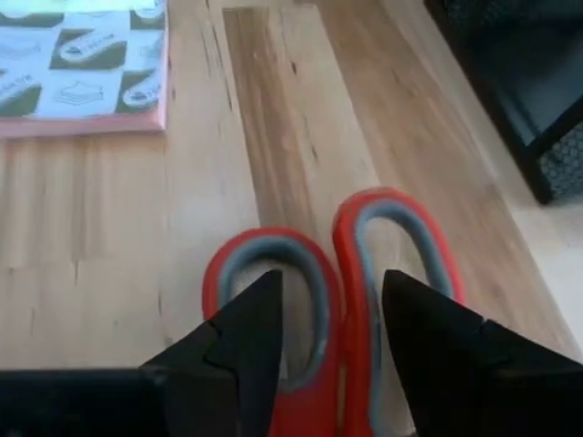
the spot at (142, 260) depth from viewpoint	5 in.
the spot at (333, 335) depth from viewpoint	4 in.
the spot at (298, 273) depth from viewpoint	5 in.
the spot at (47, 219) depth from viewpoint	5 in.
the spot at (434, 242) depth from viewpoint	5 in.
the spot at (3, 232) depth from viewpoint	5 in.
